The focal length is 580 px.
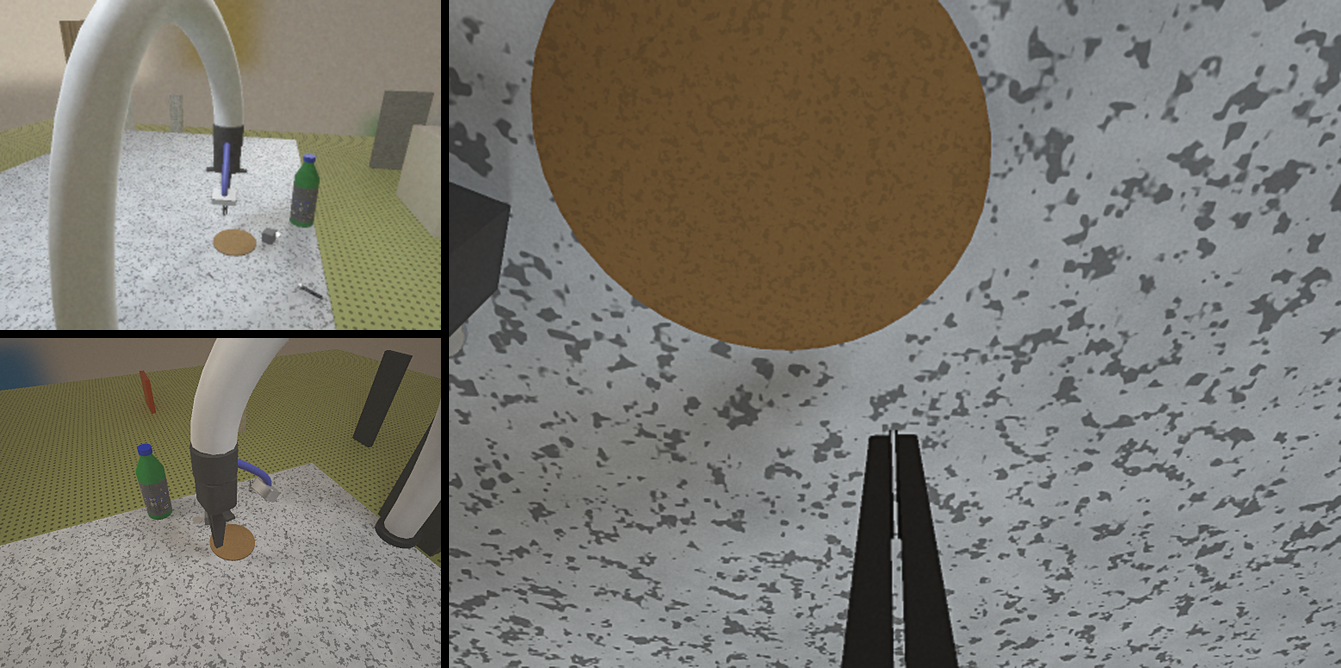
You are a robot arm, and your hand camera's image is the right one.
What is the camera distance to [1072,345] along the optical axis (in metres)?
0.175

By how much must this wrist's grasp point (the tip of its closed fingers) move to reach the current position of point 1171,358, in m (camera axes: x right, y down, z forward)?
(0.086, -0.019, 0.048)

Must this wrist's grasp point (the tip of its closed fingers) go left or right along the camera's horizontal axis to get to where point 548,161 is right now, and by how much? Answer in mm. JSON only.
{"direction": "left", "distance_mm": 79}

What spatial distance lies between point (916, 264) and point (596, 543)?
0.170 meters

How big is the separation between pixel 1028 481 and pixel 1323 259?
0.114 m

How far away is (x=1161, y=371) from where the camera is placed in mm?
182

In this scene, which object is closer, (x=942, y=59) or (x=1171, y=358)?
(x=942, y=59)

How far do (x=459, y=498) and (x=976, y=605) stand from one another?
8.15 inches

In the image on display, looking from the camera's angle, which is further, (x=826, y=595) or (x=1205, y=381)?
(x=826, y=595)

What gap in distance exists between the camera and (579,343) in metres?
0.168

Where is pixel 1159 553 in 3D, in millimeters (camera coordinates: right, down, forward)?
(110, 91, 240)

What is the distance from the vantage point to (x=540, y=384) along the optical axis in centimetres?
17.6

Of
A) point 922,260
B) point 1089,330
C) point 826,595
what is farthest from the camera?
point 826,595

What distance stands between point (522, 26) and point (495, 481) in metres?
0.152

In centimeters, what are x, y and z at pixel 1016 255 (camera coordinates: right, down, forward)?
(3.3, -2.1, 15.6)

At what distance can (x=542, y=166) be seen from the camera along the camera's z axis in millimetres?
133

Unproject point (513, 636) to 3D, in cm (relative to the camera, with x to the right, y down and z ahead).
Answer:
(-16.9, 13.5, 25.7)

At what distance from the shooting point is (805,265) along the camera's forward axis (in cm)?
15.1

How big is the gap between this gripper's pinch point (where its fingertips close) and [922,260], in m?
0.051

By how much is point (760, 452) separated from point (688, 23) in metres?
0.130

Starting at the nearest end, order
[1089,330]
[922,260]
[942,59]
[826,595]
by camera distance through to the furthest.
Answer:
[942,59] → [922,260] → [1089,330] → [826,595]

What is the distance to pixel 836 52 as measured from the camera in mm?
122

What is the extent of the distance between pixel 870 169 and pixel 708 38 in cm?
4.3

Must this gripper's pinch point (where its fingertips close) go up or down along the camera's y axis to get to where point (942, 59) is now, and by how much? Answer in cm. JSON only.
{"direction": "up", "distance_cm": 8.6}

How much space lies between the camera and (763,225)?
0.144 m

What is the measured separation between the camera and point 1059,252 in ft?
0.513
